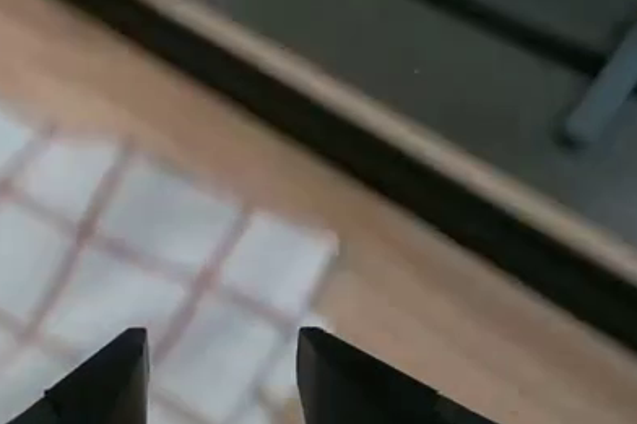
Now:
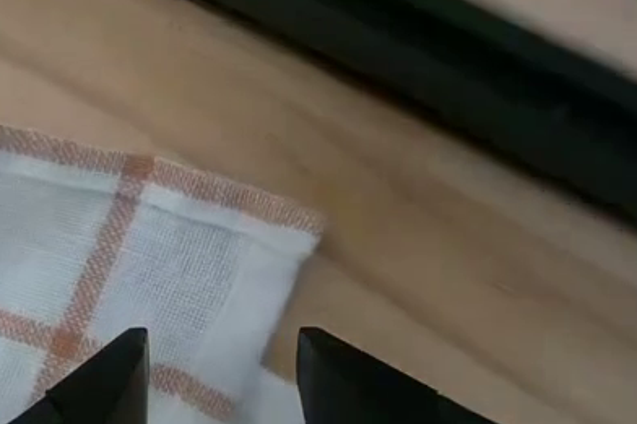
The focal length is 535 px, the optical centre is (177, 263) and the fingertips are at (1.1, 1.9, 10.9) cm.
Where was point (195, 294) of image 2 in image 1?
[275, 267]
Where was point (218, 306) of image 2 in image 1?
[286, 275]
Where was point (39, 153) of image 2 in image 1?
[207, 192]
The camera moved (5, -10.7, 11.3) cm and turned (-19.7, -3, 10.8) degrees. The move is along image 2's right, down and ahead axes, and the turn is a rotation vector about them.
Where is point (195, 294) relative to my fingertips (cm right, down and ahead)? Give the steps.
Match in image 1: (275, 267)
Lens distortion: small
With the camera's turn undone = (275, 267) rotated by (19.7, 3, -10.8) degrees = (292, 53)
Disparity in y = 53 - 294 = -241 px
Pixels from centre = 53 - 263 = -210 px
Depth = (focal length * move down - pixels from centre * move ahead) / disparity = (535 * (-10.7) - (-210) * 11.3) / (-241) = (-5724.5 - (-2373)) / (-241) = -3351.5 / (-241) = 13.9 cm
Right of the camera = (x - centre x) * depth / focal length = (195 - 177) * 13.9 / 535 = 0.5 cm
Down from the camera = (y - centre y) * depth / focal length = (294 - 263) * 13.9 / 535 = 0.8 cm
From the fingertips = (right, down, depth) - fingertips = (0.5, 0.8, 13.9) - (1.1, 1.9, 10.9) = (-0.6, -1.1, 3.0) cm
Would closing now pinch that exact spot? no
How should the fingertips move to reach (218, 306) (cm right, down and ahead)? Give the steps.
Match in image 1: (286, 275)
Lens distortion: small
With the camera's turn undone = (286, 275) rotated by (19.7, 3, -10.8) degrees = (305, 59)
Disparity in y = 59 - 306 = -247 px
Pixels from centre = 59 - 263 = -204 px
Depth = (focal length * move down - pixels from centre * move ahead) / disparity = (535 * (-10.7) - (-204) * 11.3) / (-247) = (-5724.5 - (-2305.2)) / (-247) = -3419.3 / (-247) = 13.8 cm
Right of the camera = (x - centre x) * depth / focal length = (218 - 177) * 13.8 / 535 = 1.1 cm
Down from the camera = (y - centre y) * depth / focal length = (306 - 263) * 13.8 / 535 = 1.1 cm
From the fingertips = (right, down, depth) - fingertips = (1.1, 1.1, 13.8) - (1.1, 1.9, 10.9) = (0.0, -0.8, 2.9) cm
Would closing now pinch that exact spot? no
